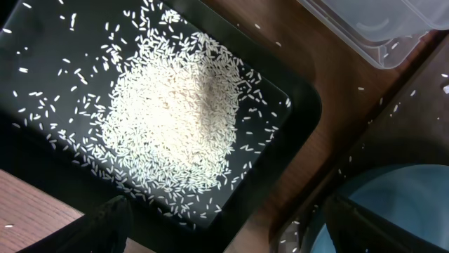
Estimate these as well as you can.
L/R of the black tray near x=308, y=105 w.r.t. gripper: right
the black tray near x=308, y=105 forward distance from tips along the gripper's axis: 12 centimeters
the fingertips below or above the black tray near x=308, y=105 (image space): below
